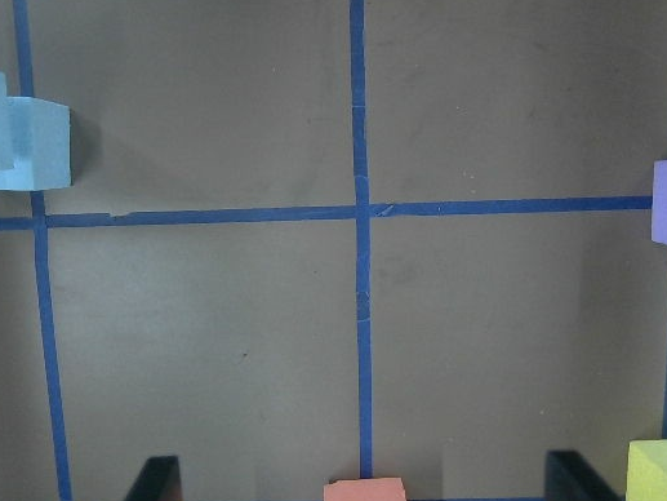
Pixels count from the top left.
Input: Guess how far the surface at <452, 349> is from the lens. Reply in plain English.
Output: Close to 463 mm.
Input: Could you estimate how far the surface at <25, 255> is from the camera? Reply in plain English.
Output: I'd estimate 451 mm.
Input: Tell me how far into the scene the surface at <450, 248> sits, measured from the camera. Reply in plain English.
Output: Close to 452 mm.
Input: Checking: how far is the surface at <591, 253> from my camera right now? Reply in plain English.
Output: Maybe 453 mm.
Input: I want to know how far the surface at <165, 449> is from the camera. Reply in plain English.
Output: Estimated at 472 mm.
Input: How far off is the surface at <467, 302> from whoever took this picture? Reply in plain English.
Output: 458 mm or so.
